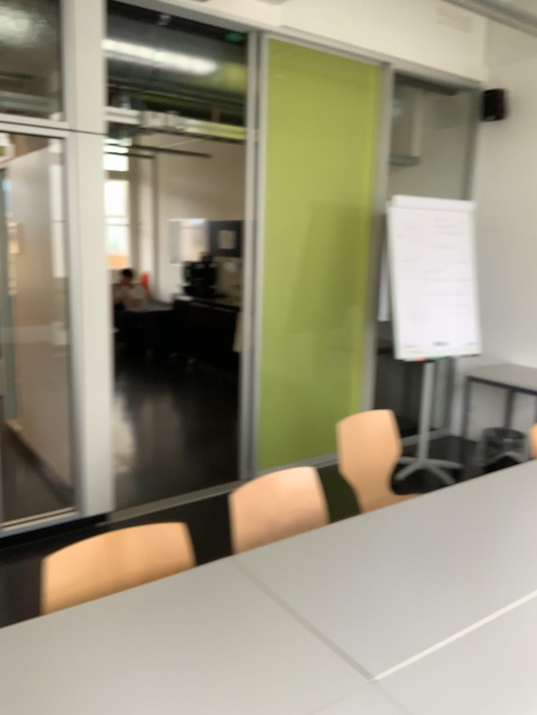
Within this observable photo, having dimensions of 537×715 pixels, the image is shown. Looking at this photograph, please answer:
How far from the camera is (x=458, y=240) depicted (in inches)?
164

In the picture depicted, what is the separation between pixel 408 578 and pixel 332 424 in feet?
9.38

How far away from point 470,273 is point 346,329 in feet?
3.11

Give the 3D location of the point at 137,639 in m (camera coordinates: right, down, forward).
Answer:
(-0.30, 0.66, 1.37)

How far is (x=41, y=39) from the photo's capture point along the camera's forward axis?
10.3ft

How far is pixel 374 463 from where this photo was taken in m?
2.89

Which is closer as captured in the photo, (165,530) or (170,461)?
(165,530)

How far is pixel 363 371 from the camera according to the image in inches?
181

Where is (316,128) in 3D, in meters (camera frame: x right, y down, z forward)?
(0.32, -1.46, 3.96)

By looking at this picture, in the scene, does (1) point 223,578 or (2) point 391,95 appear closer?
(1) point 223,578

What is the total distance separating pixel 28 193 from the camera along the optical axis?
429cm

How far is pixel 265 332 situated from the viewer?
402 cm

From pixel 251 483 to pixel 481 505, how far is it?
0.80m

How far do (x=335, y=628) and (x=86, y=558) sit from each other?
2.24 ft

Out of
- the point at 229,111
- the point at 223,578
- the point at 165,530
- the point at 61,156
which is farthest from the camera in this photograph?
the point at 229,111

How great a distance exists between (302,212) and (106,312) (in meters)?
1.49

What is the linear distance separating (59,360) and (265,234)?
1.71 metres

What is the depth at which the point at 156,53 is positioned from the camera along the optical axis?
11.4 feet

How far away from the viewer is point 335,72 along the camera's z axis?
3977mm

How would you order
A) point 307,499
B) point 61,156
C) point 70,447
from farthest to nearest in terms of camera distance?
point 70,447
point 61,156
point 307,499

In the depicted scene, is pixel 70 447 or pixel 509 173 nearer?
pixel 70 447

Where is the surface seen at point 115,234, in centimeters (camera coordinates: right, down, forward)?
(-82, -62, 323)

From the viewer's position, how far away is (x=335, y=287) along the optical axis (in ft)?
14.1
